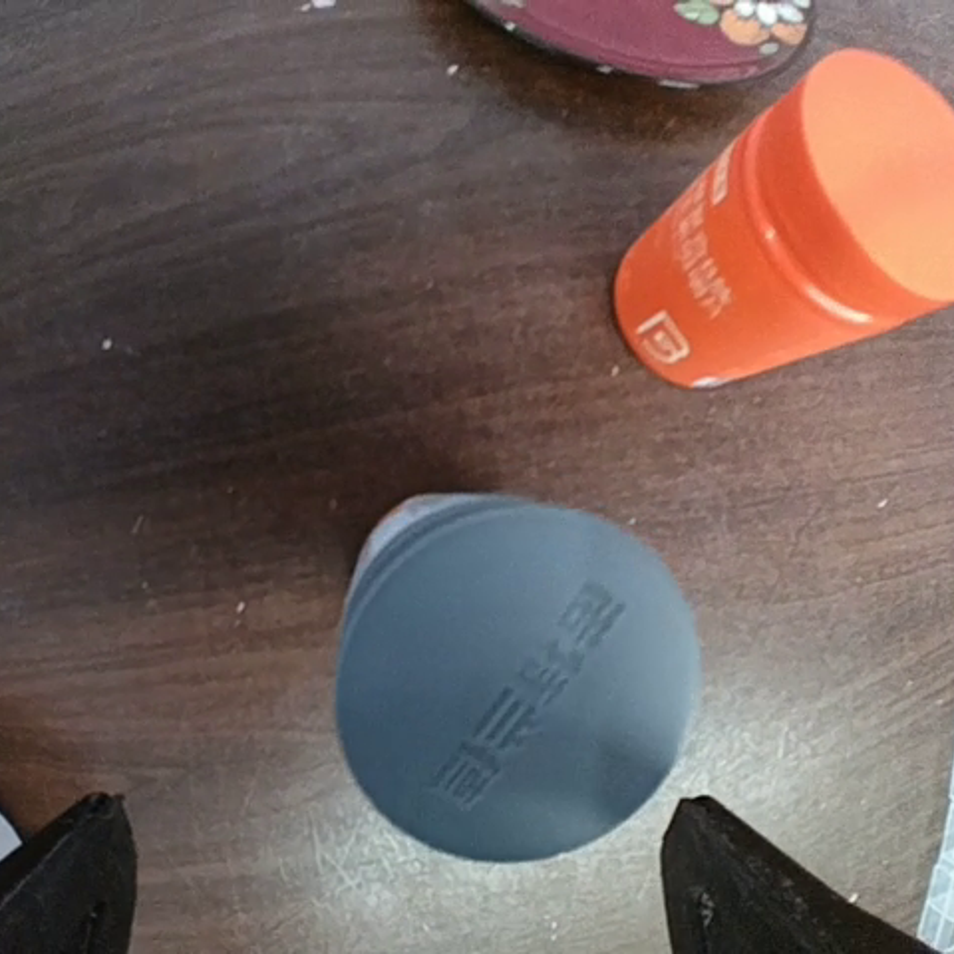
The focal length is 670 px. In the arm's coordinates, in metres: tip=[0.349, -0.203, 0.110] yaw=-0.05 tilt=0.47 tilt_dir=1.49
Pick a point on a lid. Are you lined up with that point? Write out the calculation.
Lid: pixel (877, 183)
Going straight down, the gripper lands at: (394, 692)
Gap right in the image ≈ 0.082 m
Gap up in the image ≈ 0.107 m
Image right, in the arm's axes = (cos(yaw), sin(yaw)) = (cos(-0.05), sin(-0.05)) = (0.999, -0.050)
Image up, in the arm's axes = (-sin(yaw), cos(yaw)) = (0.050, 0.999)
Move = gap right × image right + gap up × image up = 0.082 × (0.999, -0.050) + 0.107 × (0.050, 0.999) = (0.087, 0.103) m
New position = tip + move = (0.349, -0.203) + (0.087, 0.103) = (0.436, -0.100) m
Length of the move = √(0.087² + 0.103²) = 0.135 m
Lined up (within 0.02 m)? 0.135 ≥ 0.02, so no
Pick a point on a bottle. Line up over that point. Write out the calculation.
Bottle: pixel (845, 217)
Going straight down, the gripper lands at: (394, 692)
Gap right in the image ≈ 0.072 m
Gap up in the image ≈ 0.100 m
Image right, in the arm's axes = (cos(yaw), sin(yaw)) = (cos(-0.05), sin(-0.05)) = (0.999, -0.050)
Image up, in the arm's axes = (-sin(yaw), cos(yaw)) = (0.050, 0.999)
Move = gap right × image right + gap up × image up = 0.072 × (0.999, -0.050) + 0.100 × (0.050, 0.999) = (0.077, 0.096) m
New position = tip + move = (0.349, -0.203) + (0.077, 0.096) = (0.426, -0.107) m
Length of the move = √(0.077² + 0.096²) = 0.123 m
Already lined up (within 0.02 m)? 0.123 ≥ 0.02, so no
